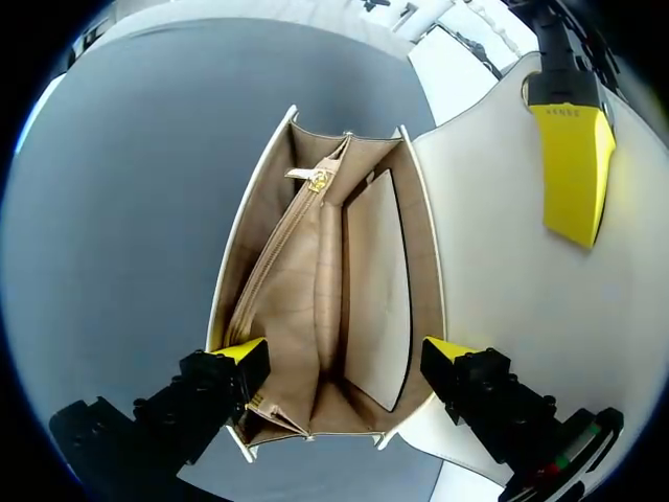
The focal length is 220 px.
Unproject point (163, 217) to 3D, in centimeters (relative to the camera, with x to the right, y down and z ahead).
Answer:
(-16.9, -4.0, 15.1)

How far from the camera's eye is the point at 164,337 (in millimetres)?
138

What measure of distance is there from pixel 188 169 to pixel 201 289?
11.8cm

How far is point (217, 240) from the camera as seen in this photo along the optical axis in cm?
17.5

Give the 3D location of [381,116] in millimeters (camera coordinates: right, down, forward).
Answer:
(54, -223, 290)

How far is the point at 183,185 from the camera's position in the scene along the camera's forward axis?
0.532 feet

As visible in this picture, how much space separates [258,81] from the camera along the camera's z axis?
0.208 meters

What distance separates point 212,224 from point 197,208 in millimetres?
23

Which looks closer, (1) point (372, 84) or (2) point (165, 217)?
(2) point (165, 217)

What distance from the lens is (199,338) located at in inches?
6.08

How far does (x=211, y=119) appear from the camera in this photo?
0.584 ft

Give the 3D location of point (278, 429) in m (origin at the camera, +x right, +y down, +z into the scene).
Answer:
(-0.037, 0.092, 0.091)

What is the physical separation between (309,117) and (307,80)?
0.281 feet

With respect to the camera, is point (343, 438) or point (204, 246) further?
point (343, 438)

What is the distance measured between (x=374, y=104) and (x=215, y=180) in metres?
0.269

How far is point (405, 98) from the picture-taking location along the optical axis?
333 mm

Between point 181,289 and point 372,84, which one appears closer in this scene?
point 181,289

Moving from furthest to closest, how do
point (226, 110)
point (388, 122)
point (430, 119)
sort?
point (430, 119) → point (388, 122) → point (226, 110)

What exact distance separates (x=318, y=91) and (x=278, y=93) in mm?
60

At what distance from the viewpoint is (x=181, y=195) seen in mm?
161

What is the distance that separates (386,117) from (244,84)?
0.720 feet

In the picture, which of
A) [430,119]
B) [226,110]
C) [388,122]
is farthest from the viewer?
[430,119]

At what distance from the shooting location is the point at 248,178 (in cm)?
19.4
